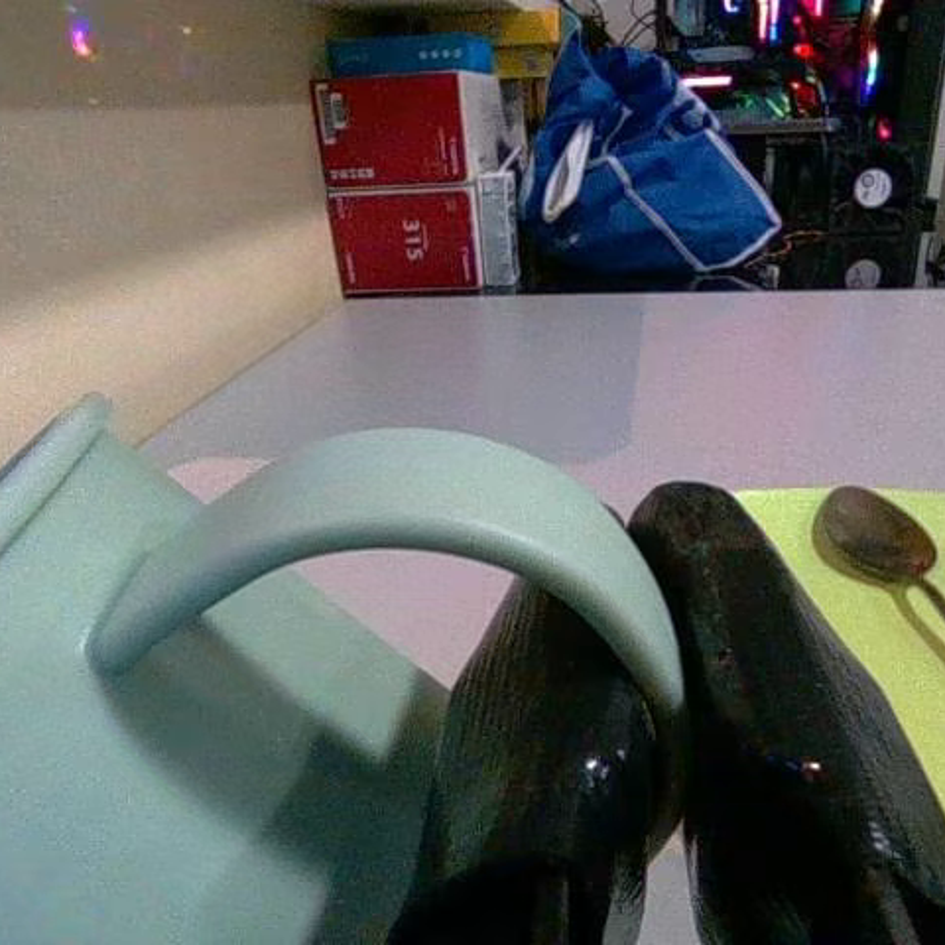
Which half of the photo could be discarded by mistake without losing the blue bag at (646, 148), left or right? Left.
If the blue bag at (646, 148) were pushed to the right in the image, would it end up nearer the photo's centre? No.
